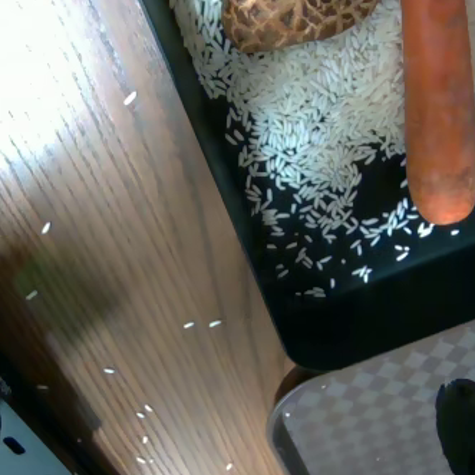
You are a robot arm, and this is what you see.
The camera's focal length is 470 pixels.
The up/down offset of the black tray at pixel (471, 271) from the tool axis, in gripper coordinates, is 4.9 cm down.
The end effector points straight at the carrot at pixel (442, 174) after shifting 9.3 cm right and 1.3 cm up.
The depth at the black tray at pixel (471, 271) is 24.3 cm.
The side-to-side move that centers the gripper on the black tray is 13.3 cm right.
